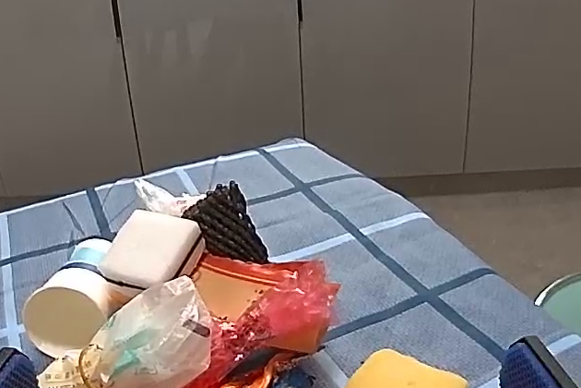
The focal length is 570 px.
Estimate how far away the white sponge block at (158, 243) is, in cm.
38.9
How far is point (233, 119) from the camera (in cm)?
139.5
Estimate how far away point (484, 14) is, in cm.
124.6
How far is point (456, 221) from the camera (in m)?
1.39
